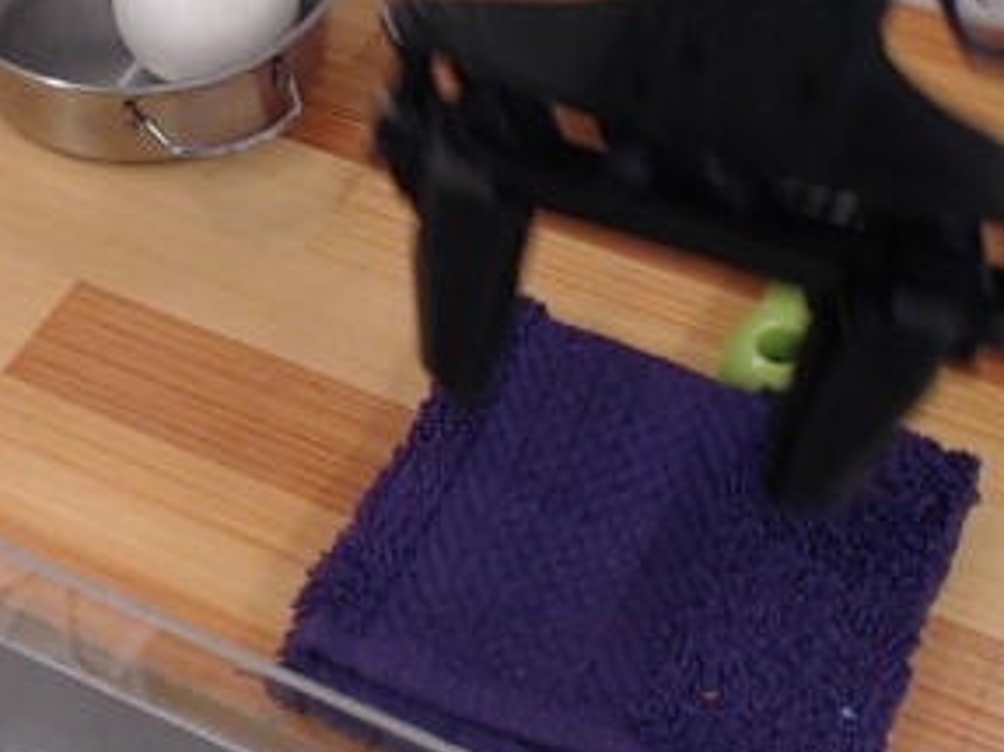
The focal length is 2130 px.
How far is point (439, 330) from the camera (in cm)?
33.0
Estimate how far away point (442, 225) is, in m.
0.314
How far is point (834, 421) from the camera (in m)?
0.316
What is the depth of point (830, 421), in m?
0.316
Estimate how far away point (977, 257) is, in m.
0.300
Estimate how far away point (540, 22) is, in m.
0.307
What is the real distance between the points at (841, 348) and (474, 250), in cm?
5.5
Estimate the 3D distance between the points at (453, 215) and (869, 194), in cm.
6.0
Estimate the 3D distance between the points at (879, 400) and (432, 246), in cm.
6.9
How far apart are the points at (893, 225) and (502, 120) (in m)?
0.060
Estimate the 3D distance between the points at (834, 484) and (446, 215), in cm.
7.4
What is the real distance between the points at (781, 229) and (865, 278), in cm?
1.4
